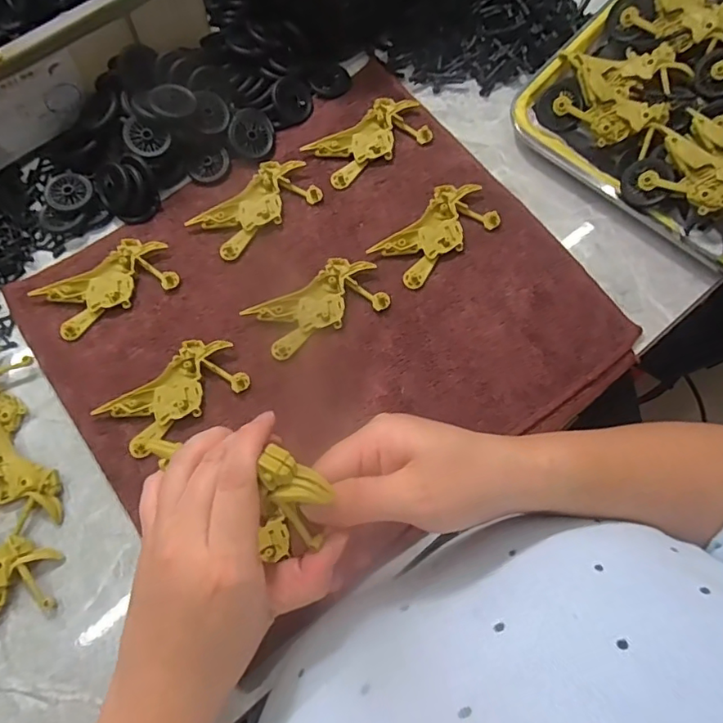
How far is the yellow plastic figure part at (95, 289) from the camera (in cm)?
42.1
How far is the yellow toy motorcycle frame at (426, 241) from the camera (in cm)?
43.2
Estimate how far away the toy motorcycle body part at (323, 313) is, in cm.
41.4
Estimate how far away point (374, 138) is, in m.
0.45
